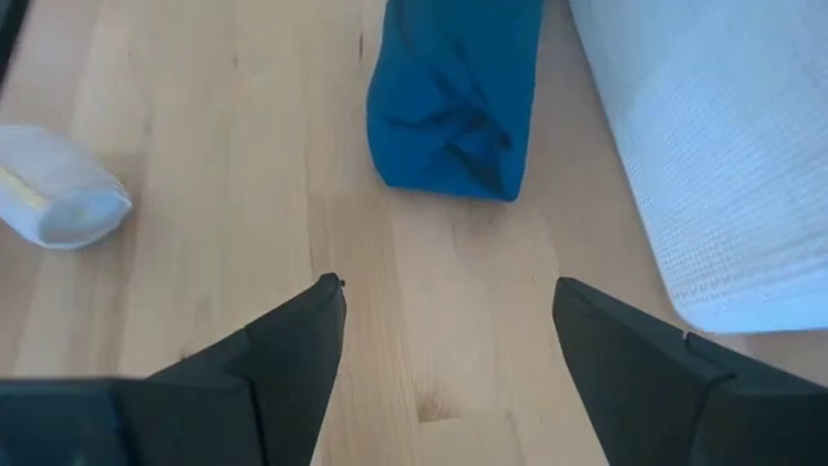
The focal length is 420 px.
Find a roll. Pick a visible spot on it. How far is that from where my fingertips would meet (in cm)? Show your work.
Where the fingertips would meet: at (452, 305), depth ≈ 10.9 cm
Roll: at (58, 188), depth ≈ 19.6 cm
Forward = object depth − fingertip depth = 19.6 − 10.9 = 8.7 cm
Right of the fingertips ≈ -17.8 cm
Down from the fingertips ≈ -4.0 cm
Straight-line distance = √(forward² + right² + down²) = √(8.7² + (-17.8)² + (-4.0)²) = 20.2 cm
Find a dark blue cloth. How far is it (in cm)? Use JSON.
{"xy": [452, 96], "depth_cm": 20.8}
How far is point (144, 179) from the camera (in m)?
0.243
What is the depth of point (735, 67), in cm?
18.8
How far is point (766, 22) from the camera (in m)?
0.172
